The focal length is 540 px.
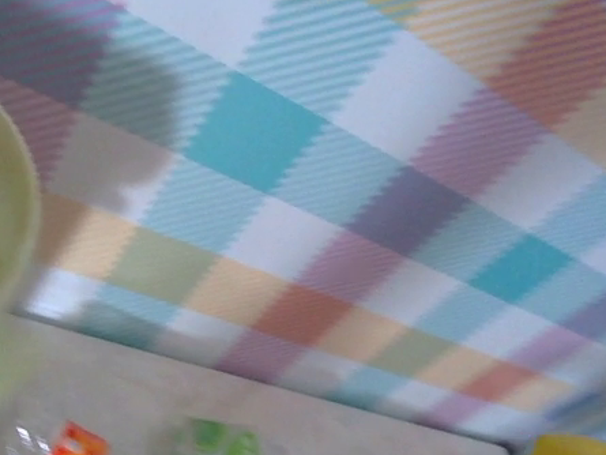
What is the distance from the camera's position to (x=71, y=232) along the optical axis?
47.7 centimetres

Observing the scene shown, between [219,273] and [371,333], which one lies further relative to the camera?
[371,333]

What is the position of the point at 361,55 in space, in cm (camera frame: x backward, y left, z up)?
(-41.0, -4.2, 12.7)

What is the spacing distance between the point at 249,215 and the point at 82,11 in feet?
0.723

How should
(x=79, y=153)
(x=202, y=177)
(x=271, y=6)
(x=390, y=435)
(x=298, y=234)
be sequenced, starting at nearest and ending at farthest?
1. (x=271, y=6)
2. (x=79, y=153)
3. (x=202, y=177)
4. (x=298, y=234)
5. (x=390, y=435)

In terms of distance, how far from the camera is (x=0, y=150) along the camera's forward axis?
27.1 cm

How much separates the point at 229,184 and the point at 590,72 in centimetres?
30.5

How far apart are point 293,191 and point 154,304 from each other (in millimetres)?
202

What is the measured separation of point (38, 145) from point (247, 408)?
0.385 meters

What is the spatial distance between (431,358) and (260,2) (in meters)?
0.512

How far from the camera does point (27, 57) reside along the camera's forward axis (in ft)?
1.204

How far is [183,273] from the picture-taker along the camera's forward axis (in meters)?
0.534

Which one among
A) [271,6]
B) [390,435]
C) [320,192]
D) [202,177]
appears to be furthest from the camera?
[390,435]

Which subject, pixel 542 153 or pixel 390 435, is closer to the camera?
pixel 542 153

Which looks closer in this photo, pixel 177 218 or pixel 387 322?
pixel 177 218

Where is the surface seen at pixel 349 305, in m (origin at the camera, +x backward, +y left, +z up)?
(-0.611, -0.052, -0.090)

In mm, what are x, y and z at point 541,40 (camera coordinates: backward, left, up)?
(-425, -177, 139)

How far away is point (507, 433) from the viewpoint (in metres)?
0.911

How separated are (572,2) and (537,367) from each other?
525 millimetres

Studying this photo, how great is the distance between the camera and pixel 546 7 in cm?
40.9

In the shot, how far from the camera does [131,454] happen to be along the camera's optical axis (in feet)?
1.644

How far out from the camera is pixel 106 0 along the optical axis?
0.352m

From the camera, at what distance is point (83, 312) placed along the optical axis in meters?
0.550
